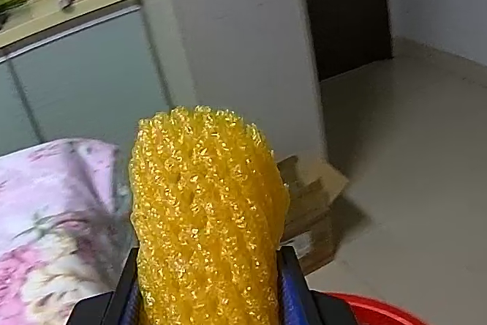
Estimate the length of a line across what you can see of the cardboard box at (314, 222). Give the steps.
Real size ~ 29.3 cm
Edge pixels: (312, 158), (317, 268)
Apparent size = sqrt((317 - 312)**2 + (268 - 158)**2) = 110 px
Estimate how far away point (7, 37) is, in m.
1.044
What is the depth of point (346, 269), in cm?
112.7
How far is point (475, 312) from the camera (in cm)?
88.5
